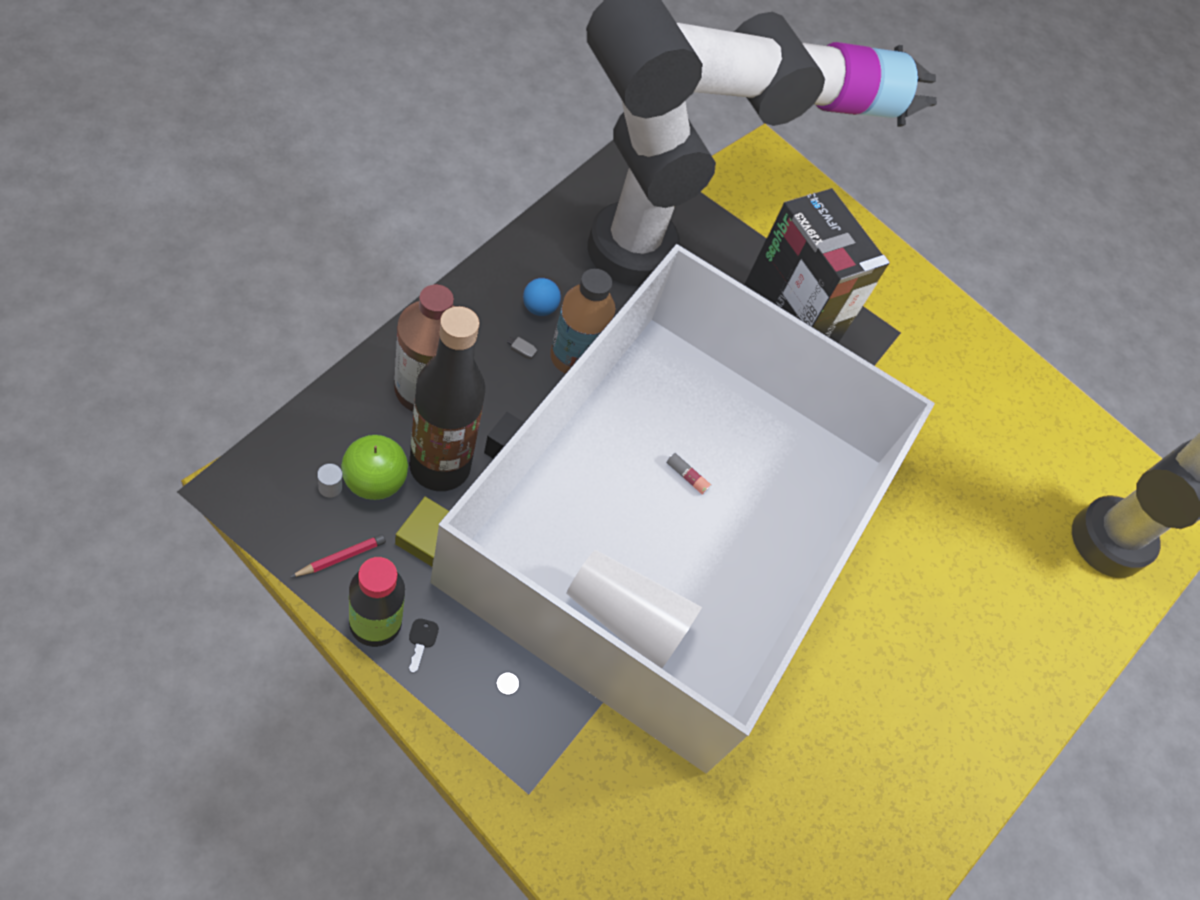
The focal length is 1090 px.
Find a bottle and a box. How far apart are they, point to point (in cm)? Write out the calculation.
Bottle: pixel (582, 318), depth ~ 106.7 cm
Box: pixel (818, 263), depth ~ 108.7 cm
Difference in the image plane ~ 24.2 cm
Depth difference = 108.7 - 106.7 = 2.0 cm
Distance = sqrt(difference in the image plane**2 + depth difference**2) = sqrt(24.2**2 + 2.0**2) = 24.3 cm
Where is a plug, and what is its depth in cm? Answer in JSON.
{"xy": [522, 347], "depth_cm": 114.1}
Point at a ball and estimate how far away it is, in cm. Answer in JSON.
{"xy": [541, 297], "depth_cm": 114.4}
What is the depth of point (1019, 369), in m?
1.272
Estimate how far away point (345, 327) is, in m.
2.236
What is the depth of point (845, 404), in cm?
112.5
